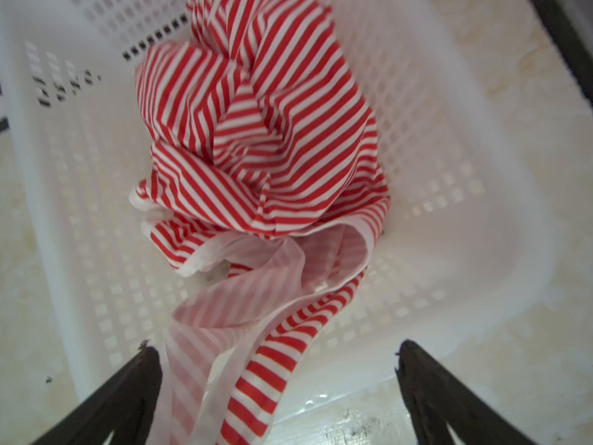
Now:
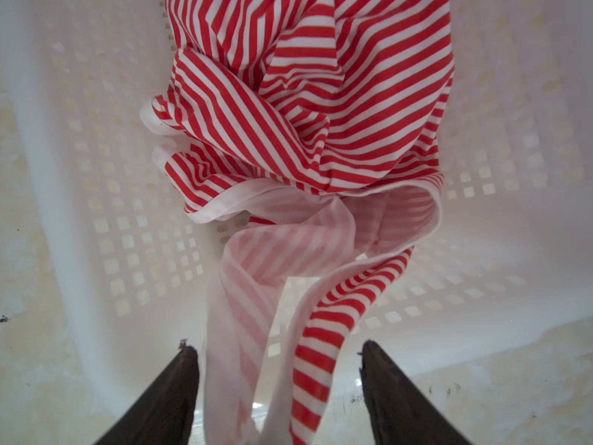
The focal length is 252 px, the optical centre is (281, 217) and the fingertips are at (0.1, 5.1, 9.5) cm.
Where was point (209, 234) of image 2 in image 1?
[199, 284]
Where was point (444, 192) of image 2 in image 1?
[402, 211]
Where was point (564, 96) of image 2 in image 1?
[455, 126]
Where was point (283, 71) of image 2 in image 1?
[226, 145]
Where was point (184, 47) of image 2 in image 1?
[156, 140]
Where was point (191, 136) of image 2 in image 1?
[166, 208]
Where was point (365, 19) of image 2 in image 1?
[279, 94]
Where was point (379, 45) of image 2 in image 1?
[295, 110]
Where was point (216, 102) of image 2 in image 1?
[179, 178]
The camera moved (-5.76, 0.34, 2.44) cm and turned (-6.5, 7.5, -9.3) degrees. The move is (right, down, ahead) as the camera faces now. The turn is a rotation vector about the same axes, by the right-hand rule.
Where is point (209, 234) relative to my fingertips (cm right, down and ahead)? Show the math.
Match in image 1: (199, 284)
Lens distortion: small
Without the rotation = (199, 284) rotated by (6.5, -7.5, 9.3) degrees = (155, 240)
Parallax in x = 155 - 209 = -54 px
Pixels from centre = 155 - 281 = -126 px
Depth = (focal length * move right - pixels from centre * move ahead) / parallax = (252 * (-5.76) - (-126) * 2.44) / (-54) = (-1451.52 - (-307.44)) / (-54) = -1144.08 / (-54) = 21.2 cm
Right of the camera = (x - centre x) * depth / focal length = (209 - 281) * 21.2 / 252 = -6.1 cm
Down from the camera = (y - centre y) * depth / focal length = (234 - 217) * 21.2 / 252 = 1.4 cm
Offset = (right, down, depth) - fingertips = (-6.1, 1.4, 21.2) - (0.1, 5.1, 9.5) = (-6.2, -3.7, 11.7) cm
Between the fingers? no
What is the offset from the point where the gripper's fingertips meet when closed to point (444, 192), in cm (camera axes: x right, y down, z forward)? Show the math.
Match in image 1: (402, 211)
Lens distortion: small
Without the rotation = (402, 211) rotated by (6.5, -7.5, 9.3) degrees = (366, 200)
Parallax in x = 366 - 444 = -78 px
Pixels from centre = 366 - 281 = 85 px
Depth = (focal length * move right - pixels from centre * move ahead) / parallax = (252 * (-5.76) - 85 * 2.44) / (-78) = (-1451.52 - 207.4) / (-78) = -1658.92 / (-78) = 21.3 cm
Right of the camera ≈ 13.9 cm
Down from the camera ≈ -2.0 cm
Offset = (right, down, depth) - fingertips = (13.9, -2.0, 21.3) - (0.1, 5.1, 9.5) = (13.8, -7.1, 11.8) cm
Between the fingers? no
